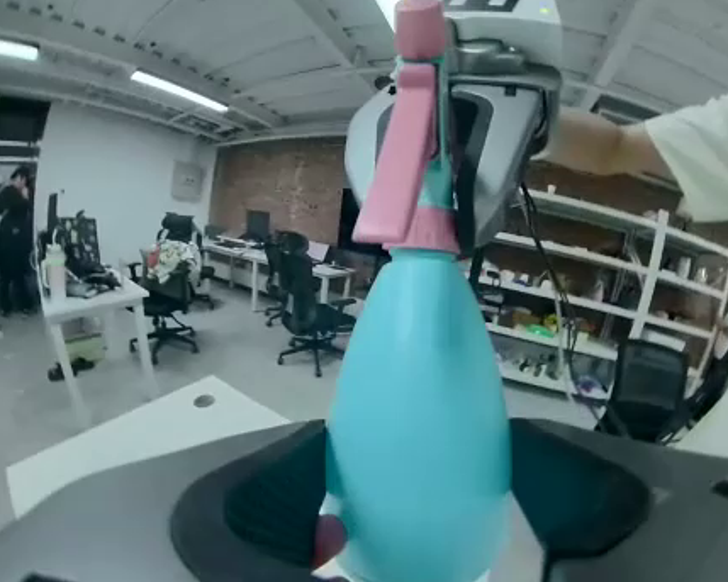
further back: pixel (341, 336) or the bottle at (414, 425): pixel (341, 336)
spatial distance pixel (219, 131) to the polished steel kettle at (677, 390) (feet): not found
